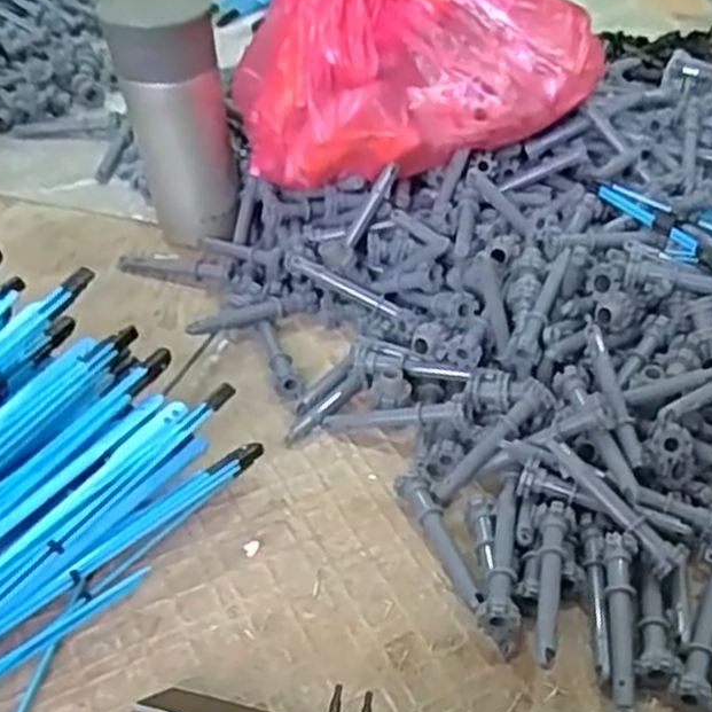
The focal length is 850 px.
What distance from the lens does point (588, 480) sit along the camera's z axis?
1.454 feet

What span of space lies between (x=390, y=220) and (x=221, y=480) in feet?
0.796

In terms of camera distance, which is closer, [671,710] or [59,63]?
[671,710]

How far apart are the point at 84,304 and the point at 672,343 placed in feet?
1.325

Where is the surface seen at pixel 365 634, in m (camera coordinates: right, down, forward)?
(0.005, 0.141, 0.421)

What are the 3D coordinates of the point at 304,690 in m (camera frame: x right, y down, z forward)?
(-0.025, 0.160, 0.398)

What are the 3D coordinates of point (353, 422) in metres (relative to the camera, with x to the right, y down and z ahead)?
(0.000, 0.042, 0.538)

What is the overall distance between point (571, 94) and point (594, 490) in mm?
313

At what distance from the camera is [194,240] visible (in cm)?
71.0

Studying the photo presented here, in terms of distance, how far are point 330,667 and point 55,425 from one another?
0.188m

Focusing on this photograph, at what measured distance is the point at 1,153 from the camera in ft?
2.782

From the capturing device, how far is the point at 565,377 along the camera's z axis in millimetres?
492

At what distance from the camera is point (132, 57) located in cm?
62.8

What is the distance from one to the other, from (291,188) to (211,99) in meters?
0.079

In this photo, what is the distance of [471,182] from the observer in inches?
24.59

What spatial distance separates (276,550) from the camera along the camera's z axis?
1.539ft

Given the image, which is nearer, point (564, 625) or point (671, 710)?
point (671, 710)

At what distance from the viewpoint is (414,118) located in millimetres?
612

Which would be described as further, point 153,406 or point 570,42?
point 570,42

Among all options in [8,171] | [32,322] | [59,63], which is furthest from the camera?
[59,63]

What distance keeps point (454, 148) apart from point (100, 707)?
434mm

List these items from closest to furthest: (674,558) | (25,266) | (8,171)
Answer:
(674,558), (25,266), (8,171)

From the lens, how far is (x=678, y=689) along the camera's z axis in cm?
36.5
